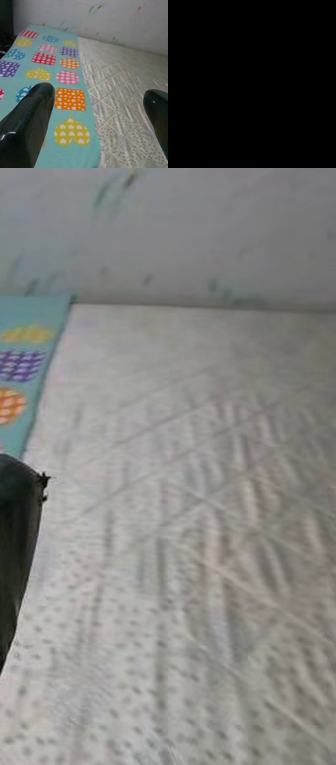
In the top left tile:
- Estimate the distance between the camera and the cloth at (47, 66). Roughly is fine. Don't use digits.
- eighty-four centimetres
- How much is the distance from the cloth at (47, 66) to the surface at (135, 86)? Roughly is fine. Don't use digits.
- fifty-five centimetres
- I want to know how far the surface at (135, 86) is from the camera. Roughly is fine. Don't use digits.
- ninety centimetres
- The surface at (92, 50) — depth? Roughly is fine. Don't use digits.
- one hundred twenty-two centimetres
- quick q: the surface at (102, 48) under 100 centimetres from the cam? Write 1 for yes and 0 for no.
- 0
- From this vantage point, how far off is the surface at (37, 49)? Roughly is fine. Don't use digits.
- ninety-seven centimetres
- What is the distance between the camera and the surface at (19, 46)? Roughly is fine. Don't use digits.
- ninety-four centimetres
